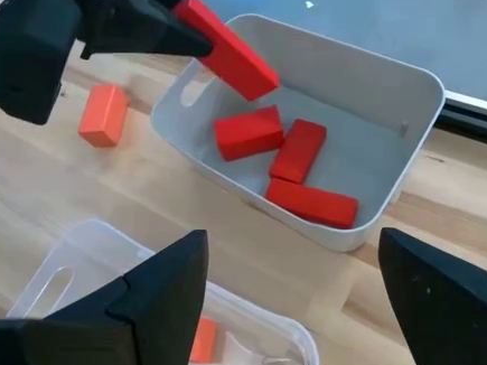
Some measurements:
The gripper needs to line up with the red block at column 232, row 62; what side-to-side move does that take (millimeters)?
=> 32 millimeters to the left
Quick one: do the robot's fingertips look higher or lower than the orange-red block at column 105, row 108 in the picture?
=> lower
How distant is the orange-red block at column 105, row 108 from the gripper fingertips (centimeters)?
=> 34.3 centimeters
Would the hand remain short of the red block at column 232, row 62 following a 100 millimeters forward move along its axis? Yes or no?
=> yes
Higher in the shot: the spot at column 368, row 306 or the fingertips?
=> the fingertips
